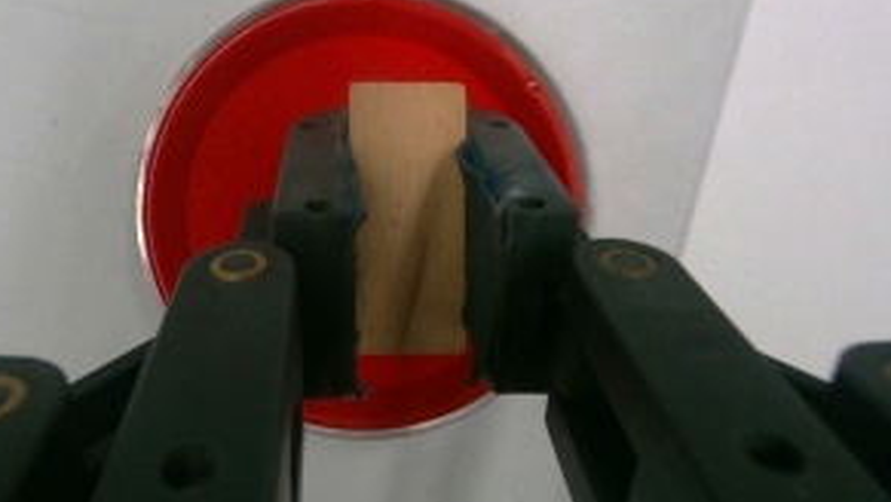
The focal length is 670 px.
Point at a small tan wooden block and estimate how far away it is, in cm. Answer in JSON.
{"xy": [405, 114], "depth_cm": 9.4}
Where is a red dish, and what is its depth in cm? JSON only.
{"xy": [335, 35], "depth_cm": 11.3}
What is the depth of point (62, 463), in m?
0.060
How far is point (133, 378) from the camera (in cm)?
7.2
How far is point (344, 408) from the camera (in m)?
0.116
